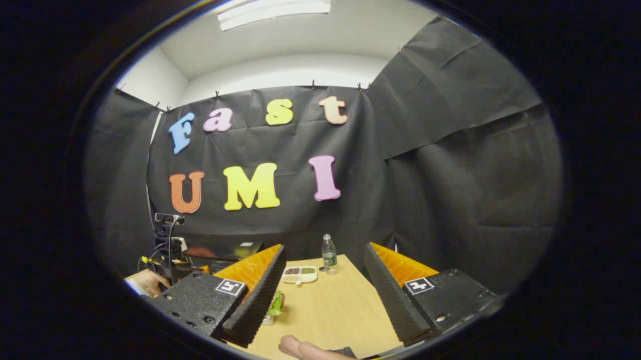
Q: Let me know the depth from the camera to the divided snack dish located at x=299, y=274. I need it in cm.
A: 62.2 cm
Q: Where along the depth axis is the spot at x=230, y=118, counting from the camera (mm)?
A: 972 mm
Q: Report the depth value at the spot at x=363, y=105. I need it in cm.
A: 116.3 cm
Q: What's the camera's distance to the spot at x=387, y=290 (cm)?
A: 8.0 cm
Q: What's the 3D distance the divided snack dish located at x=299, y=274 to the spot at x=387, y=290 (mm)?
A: 681 mm
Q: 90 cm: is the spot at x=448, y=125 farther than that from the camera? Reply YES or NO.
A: NO
